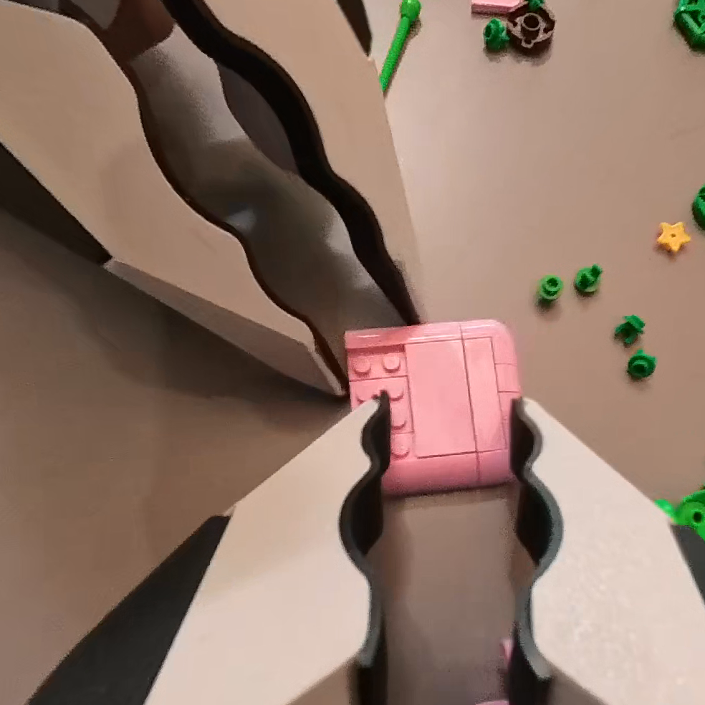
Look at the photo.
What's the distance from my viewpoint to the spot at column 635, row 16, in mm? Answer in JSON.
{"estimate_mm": 205}
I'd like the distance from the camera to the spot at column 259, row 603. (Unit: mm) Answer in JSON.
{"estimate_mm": 77}
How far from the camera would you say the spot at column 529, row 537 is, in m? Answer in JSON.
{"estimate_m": 0.102}
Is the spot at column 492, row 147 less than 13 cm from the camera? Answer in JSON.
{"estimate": false}
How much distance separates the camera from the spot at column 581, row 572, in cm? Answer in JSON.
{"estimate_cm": 7.4}
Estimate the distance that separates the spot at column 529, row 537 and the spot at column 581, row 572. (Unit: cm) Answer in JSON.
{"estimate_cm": 2.8}
